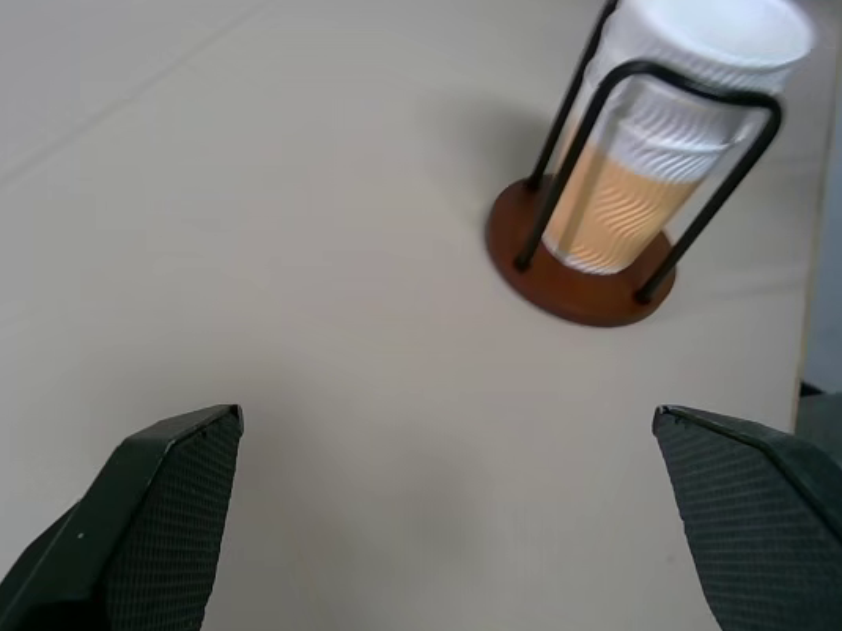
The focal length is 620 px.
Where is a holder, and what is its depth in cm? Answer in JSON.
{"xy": [622, 298], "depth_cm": 31.4}
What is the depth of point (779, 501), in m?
0.07
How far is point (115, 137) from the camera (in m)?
0.34
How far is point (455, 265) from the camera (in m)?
0.32
